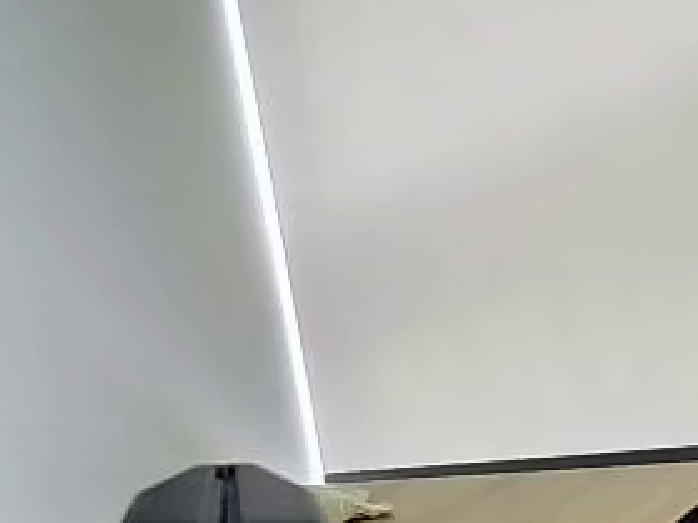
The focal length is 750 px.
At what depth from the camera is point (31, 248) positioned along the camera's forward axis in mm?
824

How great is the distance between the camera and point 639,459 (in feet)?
2.949

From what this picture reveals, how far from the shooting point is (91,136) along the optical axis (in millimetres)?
919

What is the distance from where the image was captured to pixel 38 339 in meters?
0.812

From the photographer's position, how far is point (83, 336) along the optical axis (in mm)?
859

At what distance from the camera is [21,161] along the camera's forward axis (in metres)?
0.836

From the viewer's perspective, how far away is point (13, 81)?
2.791 ft

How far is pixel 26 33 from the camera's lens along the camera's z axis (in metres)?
0.876

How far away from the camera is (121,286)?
91.3 centimetres
